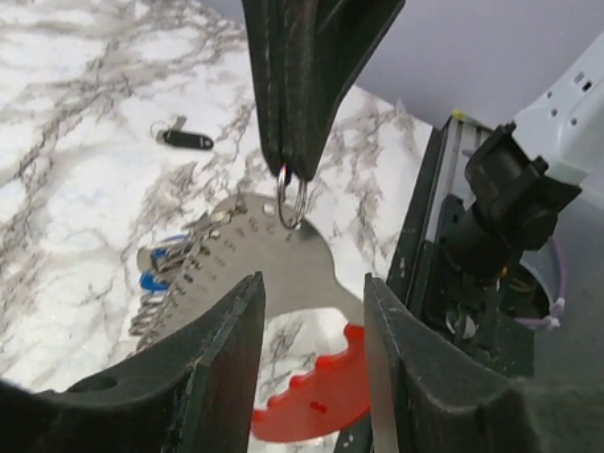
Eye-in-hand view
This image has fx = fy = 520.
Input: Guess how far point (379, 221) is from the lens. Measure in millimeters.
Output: 525 millimeters
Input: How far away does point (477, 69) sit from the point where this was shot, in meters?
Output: 0.698 meters
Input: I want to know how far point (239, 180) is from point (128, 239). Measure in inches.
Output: 5.0 inches
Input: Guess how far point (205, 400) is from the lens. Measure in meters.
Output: 0.081 meters
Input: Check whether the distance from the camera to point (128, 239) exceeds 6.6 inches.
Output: Yes
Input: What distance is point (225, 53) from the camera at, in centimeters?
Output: 64.3 centimeters
